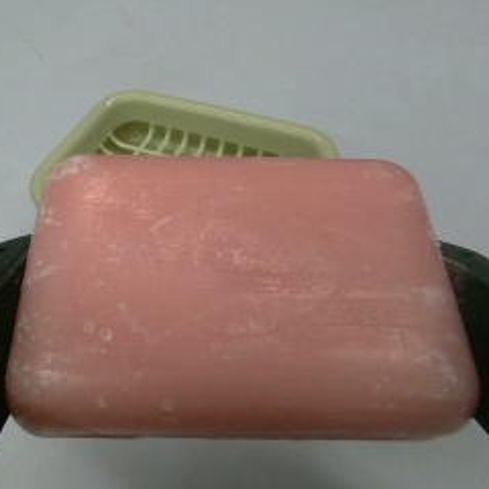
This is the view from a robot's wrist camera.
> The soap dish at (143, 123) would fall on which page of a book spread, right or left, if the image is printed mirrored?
right
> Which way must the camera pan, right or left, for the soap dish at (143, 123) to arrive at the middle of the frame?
left
